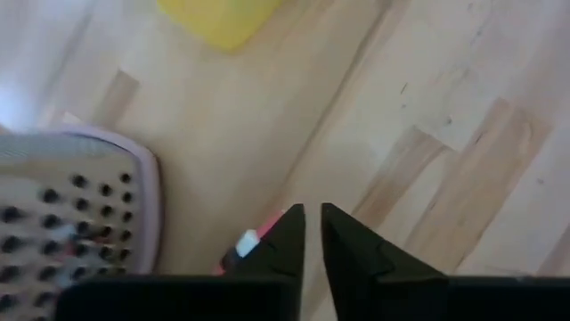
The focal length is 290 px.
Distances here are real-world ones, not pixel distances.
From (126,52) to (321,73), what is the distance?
161mm

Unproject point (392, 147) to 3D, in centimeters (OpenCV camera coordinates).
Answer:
(7.7, -1.2, 21.2)

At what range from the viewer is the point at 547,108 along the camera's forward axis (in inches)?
7.92

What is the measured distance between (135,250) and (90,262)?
3.5 cm

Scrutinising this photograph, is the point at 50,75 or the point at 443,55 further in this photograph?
the point at 50,75

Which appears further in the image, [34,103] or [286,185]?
[34,103]

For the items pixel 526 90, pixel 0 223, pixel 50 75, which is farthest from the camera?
pixel 50 75

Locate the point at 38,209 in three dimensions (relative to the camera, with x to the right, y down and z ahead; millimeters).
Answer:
(-117, 21, 134)

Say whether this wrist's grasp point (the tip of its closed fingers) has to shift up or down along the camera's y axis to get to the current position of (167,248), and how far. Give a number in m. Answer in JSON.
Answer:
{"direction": "down", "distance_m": 0.049}

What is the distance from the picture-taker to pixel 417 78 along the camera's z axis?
0.21 m

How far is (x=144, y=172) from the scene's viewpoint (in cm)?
20.3

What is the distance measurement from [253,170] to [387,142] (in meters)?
0.10

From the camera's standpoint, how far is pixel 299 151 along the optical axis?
0.22m

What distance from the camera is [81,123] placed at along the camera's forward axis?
23.8 cm

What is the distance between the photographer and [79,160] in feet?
0.52

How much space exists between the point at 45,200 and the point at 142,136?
0.331 ft

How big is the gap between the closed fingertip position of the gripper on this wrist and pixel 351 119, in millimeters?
123

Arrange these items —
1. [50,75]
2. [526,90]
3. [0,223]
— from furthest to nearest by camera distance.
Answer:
1. [50,75]
2. [526,90]
3. [0,223]

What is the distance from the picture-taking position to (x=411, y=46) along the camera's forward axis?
0.21 metres

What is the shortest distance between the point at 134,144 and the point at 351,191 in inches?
6.37

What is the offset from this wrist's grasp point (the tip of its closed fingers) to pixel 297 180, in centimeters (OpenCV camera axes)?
(-0.3, -0.6, 10.9)

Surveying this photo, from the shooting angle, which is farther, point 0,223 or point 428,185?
point 428,185

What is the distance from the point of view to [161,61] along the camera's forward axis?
23.1cm

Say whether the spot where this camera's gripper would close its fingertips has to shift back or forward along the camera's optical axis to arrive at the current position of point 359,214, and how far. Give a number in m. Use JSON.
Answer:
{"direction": "forward", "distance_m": 0.105}

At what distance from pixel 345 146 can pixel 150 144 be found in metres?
0.15

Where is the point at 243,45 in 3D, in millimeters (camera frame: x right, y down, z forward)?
(-34, -92, 224)

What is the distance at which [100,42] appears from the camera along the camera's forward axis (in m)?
0.24
